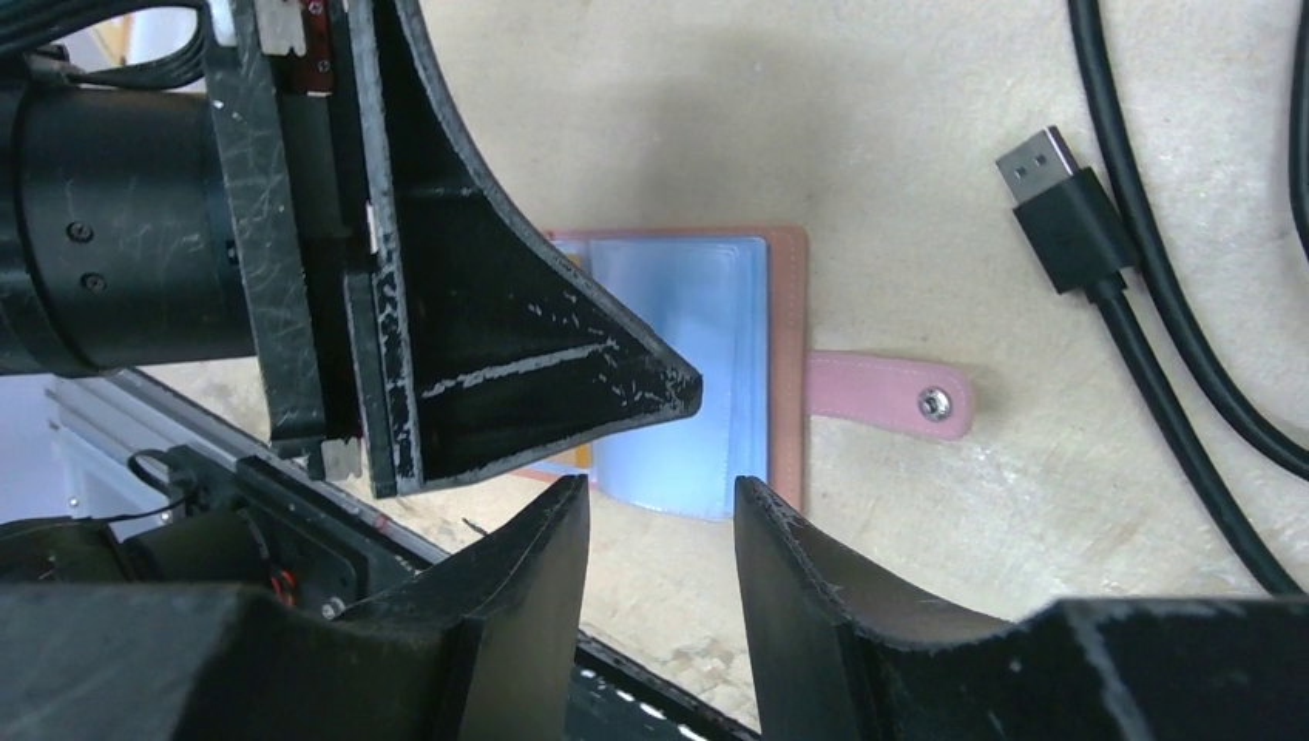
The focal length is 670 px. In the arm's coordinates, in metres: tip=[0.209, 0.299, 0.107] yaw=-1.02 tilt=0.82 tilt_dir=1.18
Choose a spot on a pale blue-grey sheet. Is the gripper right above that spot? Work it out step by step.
Pale blue-grey sheet: pixel (672, 479)
Where the gripper would land: (804, 418)
Gap right in the picture: about -0.049 m
Gap up in the picture: about -0.028 m
Picture right, in the arm's axes = (cos(yaw), sin(yaw)) = (cos(-1.02), sin(-1.02)) = (0.523, -0.852)
Picture up, in the arm's axes = (-sin(yaw), cos(yaw)) = (0.852, 0.523)
Move = gap right * picture right + gap up * picture up = -0.049 * (0.523, -0.852) + (-0.028) * (0.852, 0.523) = (-0.049, 0.027) m
Target = tip + move = (0.209, 0.299) + (-0.049, 0.027) = (0.160, 0.326) m
Distance to move = sqrt((-0.049)^2 + 0.027^2) = 0.056 m
Lined up (within 0.02 m)? 0.056 >= 0.02, so no
